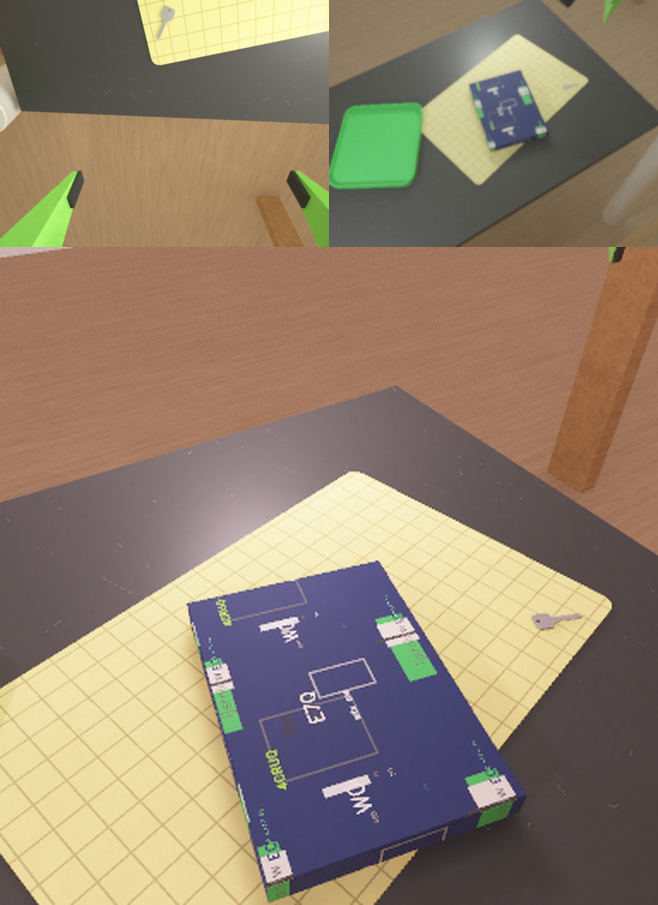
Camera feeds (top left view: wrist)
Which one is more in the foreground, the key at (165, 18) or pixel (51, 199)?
Pixel (51, 199).
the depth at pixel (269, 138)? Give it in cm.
Roughly 161.0 cm.
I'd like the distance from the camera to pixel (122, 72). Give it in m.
Roughly 0.406 m.
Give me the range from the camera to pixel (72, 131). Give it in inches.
Roughly 61.5 in.
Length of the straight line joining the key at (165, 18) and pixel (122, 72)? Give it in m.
Roughly 0.114 m.
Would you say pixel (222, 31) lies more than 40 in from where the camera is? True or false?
False.
